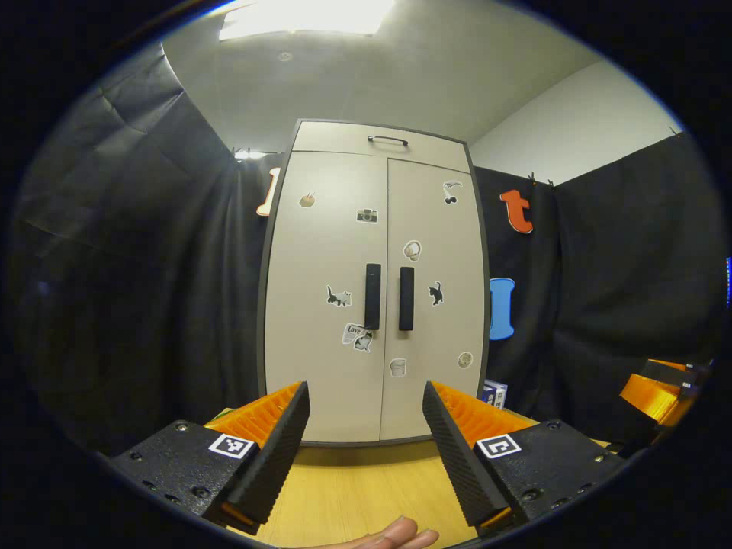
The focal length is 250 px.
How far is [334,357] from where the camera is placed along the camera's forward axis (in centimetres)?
45.4

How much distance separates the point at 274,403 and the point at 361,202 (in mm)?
474

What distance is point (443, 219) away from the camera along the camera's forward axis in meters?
0.528

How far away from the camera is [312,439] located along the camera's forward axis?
414mm

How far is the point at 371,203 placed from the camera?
508 mm

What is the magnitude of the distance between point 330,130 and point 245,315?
2.820 ft

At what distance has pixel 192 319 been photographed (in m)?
0.744

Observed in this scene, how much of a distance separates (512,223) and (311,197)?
0.957m

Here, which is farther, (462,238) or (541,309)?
(541,309)

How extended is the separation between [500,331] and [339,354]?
75.5cm

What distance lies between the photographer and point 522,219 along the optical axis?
3.241 feet

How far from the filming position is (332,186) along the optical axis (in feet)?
1.653

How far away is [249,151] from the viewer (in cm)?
107.1

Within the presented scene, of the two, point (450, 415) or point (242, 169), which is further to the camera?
point (242, 169)

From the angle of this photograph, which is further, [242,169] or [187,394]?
[242,169]

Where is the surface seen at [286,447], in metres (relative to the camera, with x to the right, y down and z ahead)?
(-0.037, 0.091, 0.080)

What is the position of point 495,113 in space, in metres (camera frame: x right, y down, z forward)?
(1.017, -1.445, 1.306)

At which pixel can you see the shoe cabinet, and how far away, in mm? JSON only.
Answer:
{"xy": [371, 290], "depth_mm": 462}
